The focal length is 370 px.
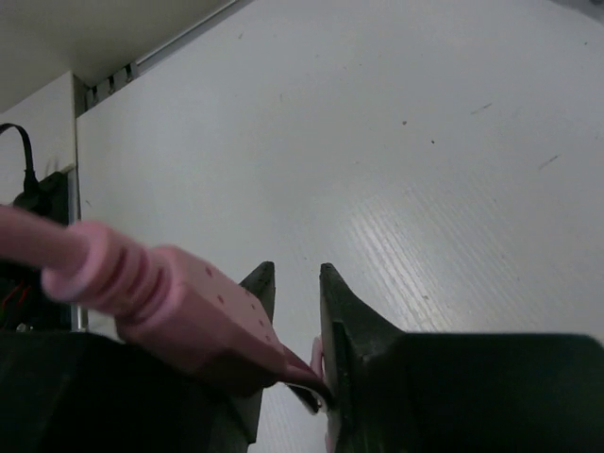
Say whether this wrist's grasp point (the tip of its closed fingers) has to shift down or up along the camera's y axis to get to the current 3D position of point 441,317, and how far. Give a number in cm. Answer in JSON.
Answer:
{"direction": "down", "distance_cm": 3.9}

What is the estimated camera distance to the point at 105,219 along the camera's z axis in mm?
372

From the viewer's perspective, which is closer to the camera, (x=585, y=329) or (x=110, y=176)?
(x=585, y=329)

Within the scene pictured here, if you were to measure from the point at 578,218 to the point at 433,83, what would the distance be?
5.96 inches

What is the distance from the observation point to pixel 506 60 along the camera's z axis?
0.950 ft

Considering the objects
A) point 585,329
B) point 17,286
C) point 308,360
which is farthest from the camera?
point 17,286

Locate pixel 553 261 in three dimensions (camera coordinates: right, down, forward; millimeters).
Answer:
(145, 23, 218)

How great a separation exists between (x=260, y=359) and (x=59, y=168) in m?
0.468

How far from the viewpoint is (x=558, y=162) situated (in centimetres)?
24.2

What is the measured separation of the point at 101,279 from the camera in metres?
0.048

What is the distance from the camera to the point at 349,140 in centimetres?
30.9

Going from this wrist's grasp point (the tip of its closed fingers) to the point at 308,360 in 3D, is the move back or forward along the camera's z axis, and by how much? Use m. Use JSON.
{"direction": "forward", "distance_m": 0.095}

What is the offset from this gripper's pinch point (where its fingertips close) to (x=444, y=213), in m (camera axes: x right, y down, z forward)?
(0.098, -0.026, 0.105)

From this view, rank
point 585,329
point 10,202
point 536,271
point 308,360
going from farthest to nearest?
point 10,202
point 308,360
point 536,271
point 585,329

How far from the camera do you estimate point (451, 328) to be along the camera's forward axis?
0.729 ft

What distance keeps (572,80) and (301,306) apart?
253 mm

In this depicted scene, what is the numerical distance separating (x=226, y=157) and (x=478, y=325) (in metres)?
0.254

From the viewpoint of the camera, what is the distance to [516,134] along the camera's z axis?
26.0cm

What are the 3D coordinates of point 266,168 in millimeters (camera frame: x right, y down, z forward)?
(-39, -49, 327)

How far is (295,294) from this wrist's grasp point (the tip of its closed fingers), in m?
0.122

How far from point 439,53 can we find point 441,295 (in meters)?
0.211

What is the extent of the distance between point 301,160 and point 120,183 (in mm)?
206

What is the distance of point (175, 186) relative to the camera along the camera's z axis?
35.8cm

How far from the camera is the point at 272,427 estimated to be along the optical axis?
0.234 meters

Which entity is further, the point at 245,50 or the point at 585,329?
the point at 245,50

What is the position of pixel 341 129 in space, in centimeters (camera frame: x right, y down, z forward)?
(2.6, -8.0, 31.6)

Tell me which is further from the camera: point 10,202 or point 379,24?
point 10,202
